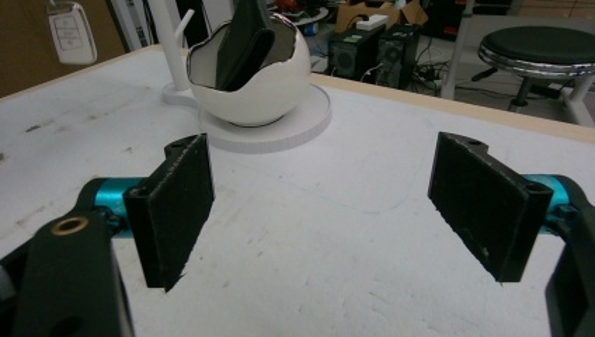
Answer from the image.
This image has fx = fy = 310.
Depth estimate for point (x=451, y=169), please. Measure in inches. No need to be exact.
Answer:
4 in
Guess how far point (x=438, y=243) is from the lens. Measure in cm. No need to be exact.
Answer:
23 cm
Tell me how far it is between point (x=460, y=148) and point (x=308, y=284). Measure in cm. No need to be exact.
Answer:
15 cm
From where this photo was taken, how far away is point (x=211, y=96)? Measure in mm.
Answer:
304 mm
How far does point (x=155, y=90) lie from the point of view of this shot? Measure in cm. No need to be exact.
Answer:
47 cm
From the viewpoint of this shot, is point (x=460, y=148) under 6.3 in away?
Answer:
yes
